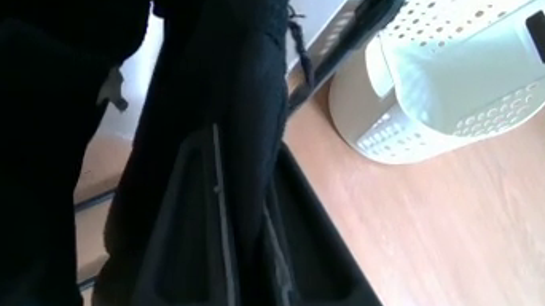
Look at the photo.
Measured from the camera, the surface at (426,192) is 1.4 m away.
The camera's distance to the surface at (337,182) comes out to 1.4 m.
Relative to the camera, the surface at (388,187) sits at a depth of 1.4 m.
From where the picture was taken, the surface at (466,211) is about 1.4 m away.
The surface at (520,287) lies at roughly 1.4 m from the camera.
